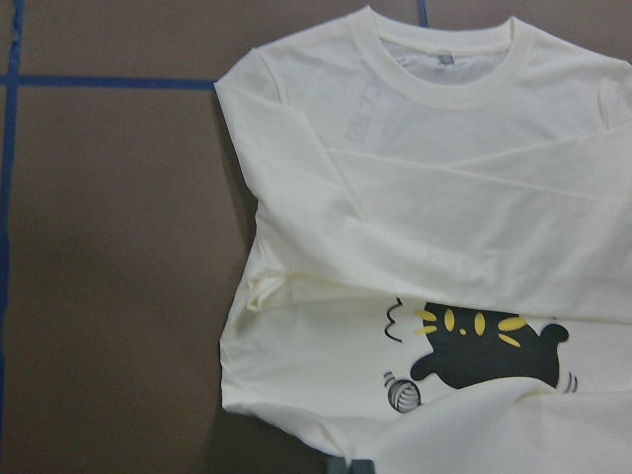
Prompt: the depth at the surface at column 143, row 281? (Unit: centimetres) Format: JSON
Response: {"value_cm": 40.0}

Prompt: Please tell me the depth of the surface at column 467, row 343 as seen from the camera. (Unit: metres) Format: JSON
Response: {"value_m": 0.433}

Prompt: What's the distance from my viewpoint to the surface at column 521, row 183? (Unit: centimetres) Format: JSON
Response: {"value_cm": 47.3}

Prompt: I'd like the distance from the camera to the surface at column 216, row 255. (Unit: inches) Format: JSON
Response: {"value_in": 16.3}

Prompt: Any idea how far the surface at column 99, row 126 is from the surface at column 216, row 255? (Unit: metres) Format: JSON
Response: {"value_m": 0.159}

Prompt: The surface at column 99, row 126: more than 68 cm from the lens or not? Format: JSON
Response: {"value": false}

